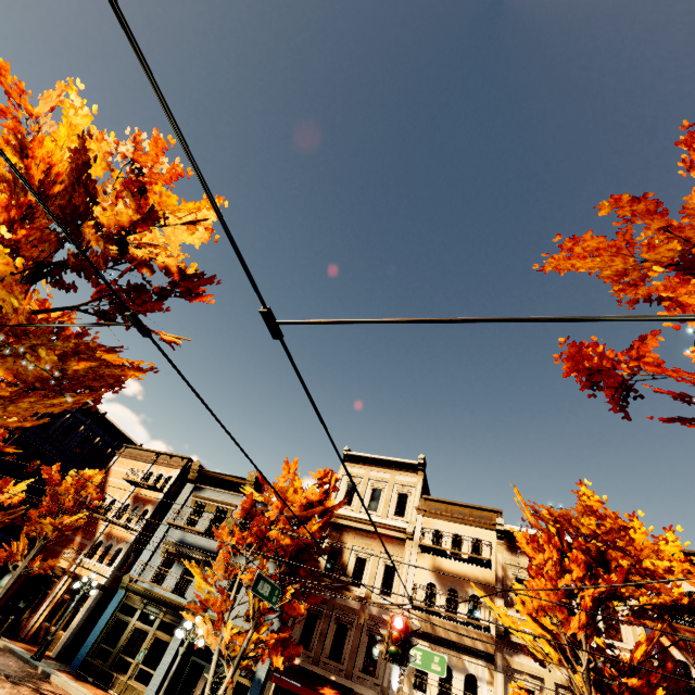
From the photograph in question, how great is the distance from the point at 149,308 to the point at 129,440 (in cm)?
3152

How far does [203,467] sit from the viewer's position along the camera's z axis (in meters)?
24.9

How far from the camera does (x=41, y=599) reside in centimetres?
2139

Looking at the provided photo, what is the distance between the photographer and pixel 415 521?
18.9m

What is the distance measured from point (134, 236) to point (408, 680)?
755 inches

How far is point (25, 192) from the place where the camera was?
5.57 metres

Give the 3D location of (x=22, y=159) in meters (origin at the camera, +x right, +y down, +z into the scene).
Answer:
(-5.29, -3.07, 5.66)

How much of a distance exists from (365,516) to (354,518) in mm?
631

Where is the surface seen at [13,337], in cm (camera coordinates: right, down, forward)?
(-448, -14, 466)

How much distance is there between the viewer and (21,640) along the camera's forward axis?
19.2 metres

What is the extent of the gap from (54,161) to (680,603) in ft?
59.1

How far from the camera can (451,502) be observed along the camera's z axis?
19016 mm

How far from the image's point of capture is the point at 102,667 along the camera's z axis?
17.4 meters

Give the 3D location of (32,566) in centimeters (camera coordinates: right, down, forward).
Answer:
(-1787, 1240, 1969)

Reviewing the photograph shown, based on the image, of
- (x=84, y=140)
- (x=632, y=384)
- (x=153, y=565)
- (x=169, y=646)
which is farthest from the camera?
(x=153, y=565)

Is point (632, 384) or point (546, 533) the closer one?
point (632, 384)

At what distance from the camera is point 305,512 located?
16.8m

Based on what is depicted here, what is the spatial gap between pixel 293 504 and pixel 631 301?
16.6 m

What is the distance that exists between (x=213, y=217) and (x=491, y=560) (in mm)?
17832

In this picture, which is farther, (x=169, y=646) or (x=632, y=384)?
(x=169, y=646)

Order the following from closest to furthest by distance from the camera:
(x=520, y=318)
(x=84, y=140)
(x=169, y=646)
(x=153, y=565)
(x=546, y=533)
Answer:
(x=520, y=318), (x=84, y=140), (x=546, y=533), (x=169, y=646), (x=153, y=565)

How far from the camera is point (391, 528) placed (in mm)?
18859

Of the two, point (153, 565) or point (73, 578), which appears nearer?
point (153, 565)
